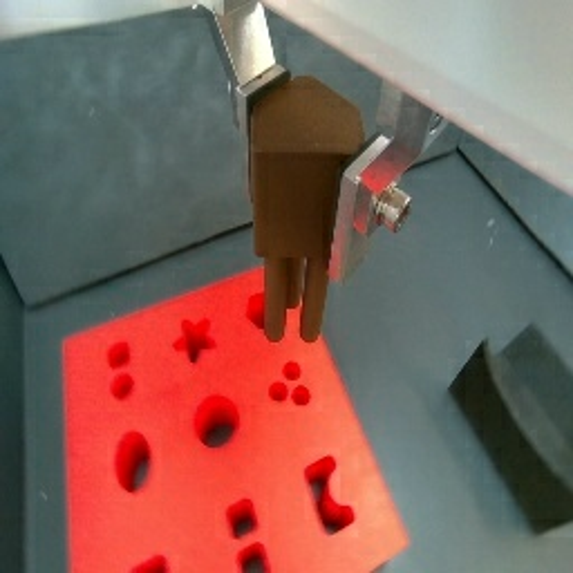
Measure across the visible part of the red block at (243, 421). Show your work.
Real size ≈ 24.3 cm
Edges: (66, 421), (357, 421)
Apparent size = 357 − 66 = 291 px
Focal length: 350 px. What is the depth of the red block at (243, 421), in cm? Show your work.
Distance from the camera = focal length × real size ÷ apparent size = 350 × 24.3 ÷ 291 = 29.2 cm
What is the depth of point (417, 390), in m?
0.373
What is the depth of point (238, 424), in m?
0.308
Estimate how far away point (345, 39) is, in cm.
7.6
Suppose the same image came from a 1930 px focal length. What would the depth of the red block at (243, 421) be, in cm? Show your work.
Distance from the camera = focal length × real size ÷ apparent size = 1930 × 24.3 ÷ 291 = 161.2 cm
